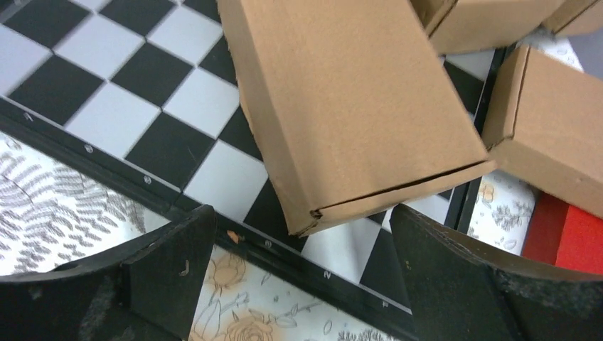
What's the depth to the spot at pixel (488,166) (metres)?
0.142

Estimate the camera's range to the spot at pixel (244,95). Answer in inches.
7.1

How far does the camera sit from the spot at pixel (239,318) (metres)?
0.168

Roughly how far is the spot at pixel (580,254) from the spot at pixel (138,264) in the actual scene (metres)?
0.250

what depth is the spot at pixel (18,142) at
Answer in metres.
0.176

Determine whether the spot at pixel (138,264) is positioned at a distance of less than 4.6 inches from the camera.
yes

